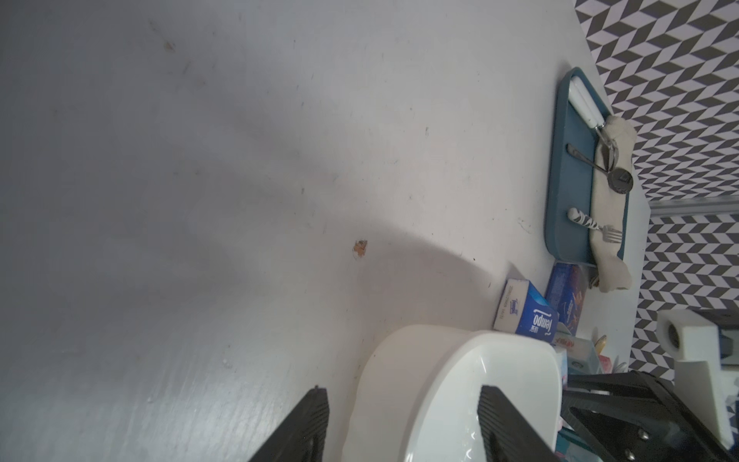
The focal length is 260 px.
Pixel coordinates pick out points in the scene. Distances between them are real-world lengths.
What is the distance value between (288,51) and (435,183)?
11.7 centimetres

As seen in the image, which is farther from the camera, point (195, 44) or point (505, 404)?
point (195, 44)

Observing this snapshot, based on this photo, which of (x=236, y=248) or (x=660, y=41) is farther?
(x=660, y=41)

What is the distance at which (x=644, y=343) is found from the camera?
2.079 ft

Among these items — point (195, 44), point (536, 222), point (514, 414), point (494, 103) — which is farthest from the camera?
point (536, 222)

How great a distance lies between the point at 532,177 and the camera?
283mm

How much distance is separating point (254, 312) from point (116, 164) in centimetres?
7.4

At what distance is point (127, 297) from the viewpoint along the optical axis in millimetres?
97

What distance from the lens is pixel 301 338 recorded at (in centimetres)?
13.7

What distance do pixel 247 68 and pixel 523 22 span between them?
0.907ft

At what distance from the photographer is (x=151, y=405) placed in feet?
0.337

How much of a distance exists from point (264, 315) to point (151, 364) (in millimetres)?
43

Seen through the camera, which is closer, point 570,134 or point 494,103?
point 494,103

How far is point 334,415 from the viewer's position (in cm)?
15.1

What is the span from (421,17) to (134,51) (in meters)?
0.162

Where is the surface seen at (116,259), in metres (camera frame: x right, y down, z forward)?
(-0.098, 0.006, 0.094)

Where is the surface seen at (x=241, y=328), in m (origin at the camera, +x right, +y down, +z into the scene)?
(-0.066, 0.038, 0.120)

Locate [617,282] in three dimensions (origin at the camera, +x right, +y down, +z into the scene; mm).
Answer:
(345, 56, 382)

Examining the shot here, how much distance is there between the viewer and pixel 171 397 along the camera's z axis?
10.6 cm

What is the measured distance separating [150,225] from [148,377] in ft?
0.183

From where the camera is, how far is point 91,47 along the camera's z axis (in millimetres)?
88

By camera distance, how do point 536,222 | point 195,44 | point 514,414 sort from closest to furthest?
point 514,414
point 195,44
point 536,222

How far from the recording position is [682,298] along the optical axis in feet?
2.000
